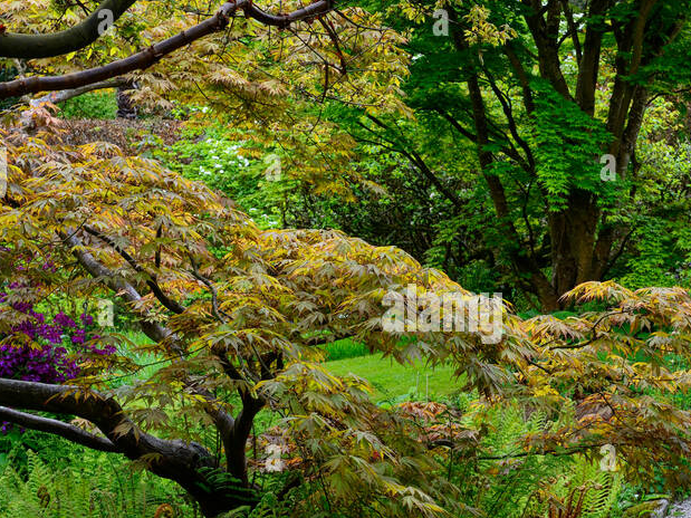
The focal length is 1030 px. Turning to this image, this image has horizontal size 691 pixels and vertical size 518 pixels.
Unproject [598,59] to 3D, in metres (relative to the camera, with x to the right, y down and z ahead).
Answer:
(2.54, -1.99, 10.37)

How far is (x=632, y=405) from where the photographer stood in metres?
4.33

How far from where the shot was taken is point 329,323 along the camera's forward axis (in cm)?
355

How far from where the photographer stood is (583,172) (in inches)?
334

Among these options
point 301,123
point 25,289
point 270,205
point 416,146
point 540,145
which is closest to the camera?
point 25,289

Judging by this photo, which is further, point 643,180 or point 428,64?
point 643,180

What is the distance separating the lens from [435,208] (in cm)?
1415

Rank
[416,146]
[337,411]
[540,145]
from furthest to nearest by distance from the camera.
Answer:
[416,146] > [540,145] > [337,411]

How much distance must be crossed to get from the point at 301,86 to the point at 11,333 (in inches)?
103

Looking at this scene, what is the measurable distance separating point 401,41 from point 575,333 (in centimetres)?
243

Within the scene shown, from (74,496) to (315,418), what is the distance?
6.04 ft

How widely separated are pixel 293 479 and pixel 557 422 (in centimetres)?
160

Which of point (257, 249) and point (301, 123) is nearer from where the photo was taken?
point (257, 249)

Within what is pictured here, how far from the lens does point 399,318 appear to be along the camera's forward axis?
134 inches

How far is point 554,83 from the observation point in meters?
9.89

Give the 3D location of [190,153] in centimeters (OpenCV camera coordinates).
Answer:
(-208, -140, 1446)

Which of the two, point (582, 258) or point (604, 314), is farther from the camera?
point (582, 258)

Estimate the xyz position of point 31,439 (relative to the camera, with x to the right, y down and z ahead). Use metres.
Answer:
(-2.11, 1.23, 7.11)

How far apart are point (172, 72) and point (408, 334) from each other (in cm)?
232

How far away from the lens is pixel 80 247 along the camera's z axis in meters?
4.10

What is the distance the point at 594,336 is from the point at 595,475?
1458mm

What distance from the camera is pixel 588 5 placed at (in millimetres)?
10249

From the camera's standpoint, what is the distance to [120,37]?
5.67 meters
